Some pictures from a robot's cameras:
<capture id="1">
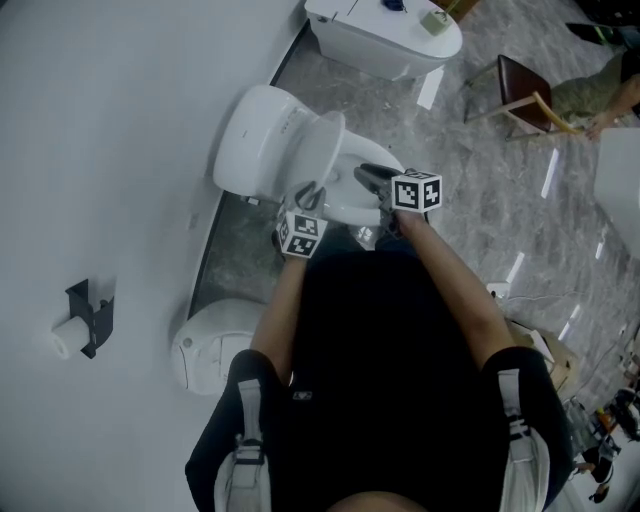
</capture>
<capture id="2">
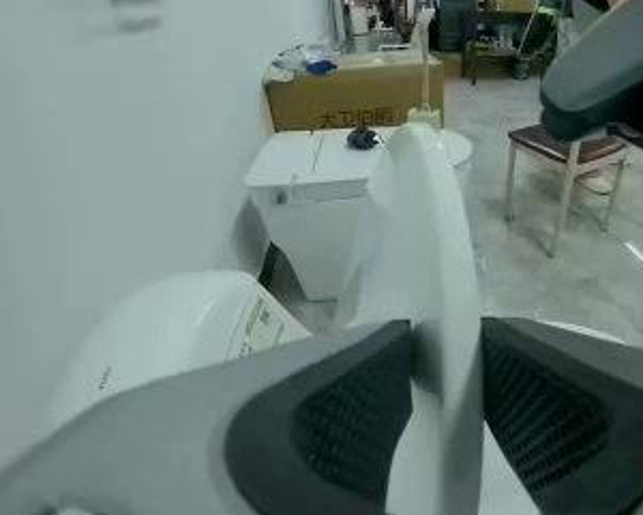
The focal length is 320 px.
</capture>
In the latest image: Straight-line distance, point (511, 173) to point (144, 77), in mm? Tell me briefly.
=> roughly 1303 mm
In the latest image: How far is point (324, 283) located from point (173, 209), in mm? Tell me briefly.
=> Just about 556 mm.
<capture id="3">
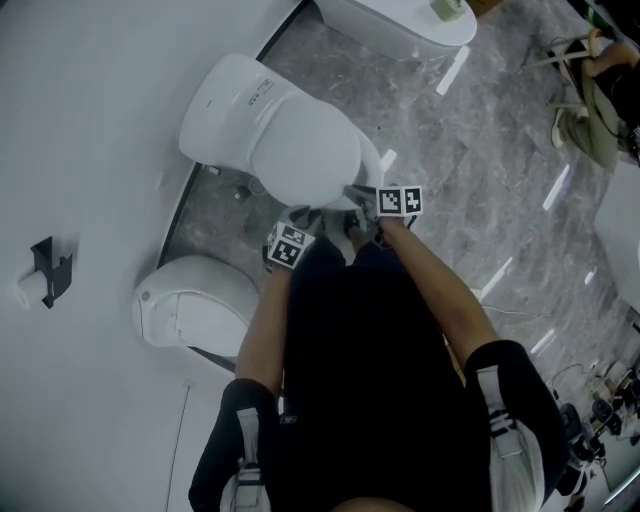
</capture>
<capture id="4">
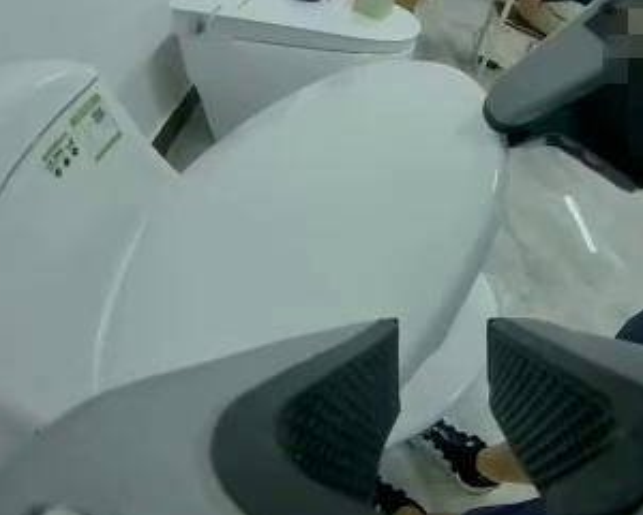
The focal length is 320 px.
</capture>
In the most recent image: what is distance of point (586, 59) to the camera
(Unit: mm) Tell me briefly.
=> 89 mm, roughly.
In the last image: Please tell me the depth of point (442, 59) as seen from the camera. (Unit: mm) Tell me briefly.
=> 1540 mm, roughly.
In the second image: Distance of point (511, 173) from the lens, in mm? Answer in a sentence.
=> I'd estimate 1169 mm.
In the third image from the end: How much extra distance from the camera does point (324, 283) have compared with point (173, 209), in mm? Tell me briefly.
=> 381 mm.
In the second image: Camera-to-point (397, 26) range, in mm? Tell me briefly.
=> Maybe 4193 mm.
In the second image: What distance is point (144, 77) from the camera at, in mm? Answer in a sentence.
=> Point (144, 77) sits about 646 mm away.
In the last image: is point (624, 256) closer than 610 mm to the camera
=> No
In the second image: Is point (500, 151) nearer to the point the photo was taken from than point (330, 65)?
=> No
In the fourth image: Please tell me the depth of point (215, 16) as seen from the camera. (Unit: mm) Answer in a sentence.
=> Point (215, 16) sits about 682 mm away.
